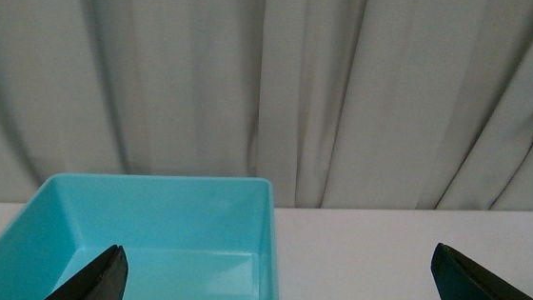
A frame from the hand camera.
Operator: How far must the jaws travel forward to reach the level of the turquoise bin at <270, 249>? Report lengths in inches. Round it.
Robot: Estimated 6 in.
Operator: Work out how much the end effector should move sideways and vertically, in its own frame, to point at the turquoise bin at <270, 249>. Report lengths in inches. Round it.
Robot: Move 1 in to the right and 6 in down.
